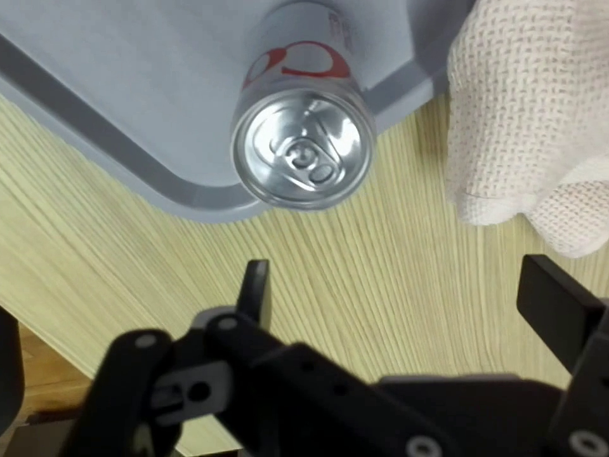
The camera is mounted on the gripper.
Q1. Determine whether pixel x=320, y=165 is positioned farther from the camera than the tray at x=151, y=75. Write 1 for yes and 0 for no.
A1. 0

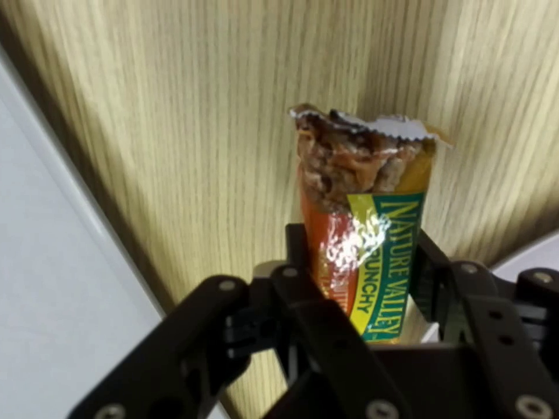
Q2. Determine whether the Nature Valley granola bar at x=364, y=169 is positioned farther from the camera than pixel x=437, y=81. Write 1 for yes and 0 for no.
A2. 0

